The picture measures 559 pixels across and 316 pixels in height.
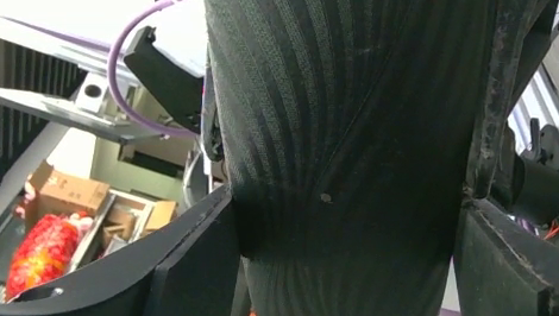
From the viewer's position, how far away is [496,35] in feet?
0.374

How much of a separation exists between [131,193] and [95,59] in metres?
3.690

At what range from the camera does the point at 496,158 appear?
0.385ft

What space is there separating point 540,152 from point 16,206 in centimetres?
412.4

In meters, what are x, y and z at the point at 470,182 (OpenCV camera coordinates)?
(0.046, 0.006, 0.118)

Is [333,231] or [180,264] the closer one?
[180,264]

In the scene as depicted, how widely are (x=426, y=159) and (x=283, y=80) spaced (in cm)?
3.6

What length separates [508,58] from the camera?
0.375ft

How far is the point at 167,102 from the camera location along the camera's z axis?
1.460 ft

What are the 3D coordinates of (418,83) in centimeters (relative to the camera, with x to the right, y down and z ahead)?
(2.9, -1.5, 10.3)

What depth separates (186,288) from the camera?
0.103 meters

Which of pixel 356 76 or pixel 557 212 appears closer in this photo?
pixel 356 76

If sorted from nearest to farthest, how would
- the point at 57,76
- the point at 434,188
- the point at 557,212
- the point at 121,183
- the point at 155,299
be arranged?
the point at 155,299 < the point at 434,188 < the point at 557,212 < the point at 57,76 < the point at 121,183

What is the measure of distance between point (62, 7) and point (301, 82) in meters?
0.802

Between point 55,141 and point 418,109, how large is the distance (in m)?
4.519

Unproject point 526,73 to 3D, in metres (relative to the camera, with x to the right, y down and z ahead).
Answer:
(0.078, -0.027, 0.152)

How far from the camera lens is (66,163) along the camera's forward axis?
4.340m

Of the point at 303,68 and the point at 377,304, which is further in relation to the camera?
the point at 377,304

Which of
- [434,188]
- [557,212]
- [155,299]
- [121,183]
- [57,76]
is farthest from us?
[121,183]

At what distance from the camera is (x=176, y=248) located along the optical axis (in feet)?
0.330

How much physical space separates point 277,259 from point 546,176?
44.8cm

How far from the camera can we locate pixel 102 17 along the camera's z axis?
2.649ft

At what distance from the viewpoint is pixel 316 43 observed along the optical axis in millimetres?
102
